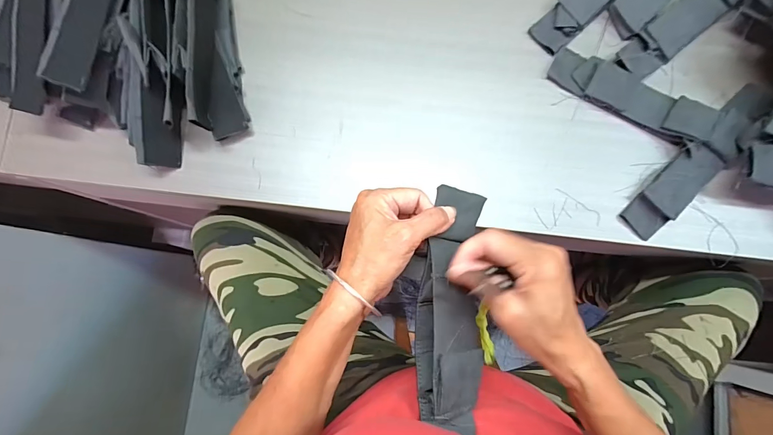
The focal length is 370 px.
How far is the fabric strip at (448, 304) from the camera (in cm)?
30.6
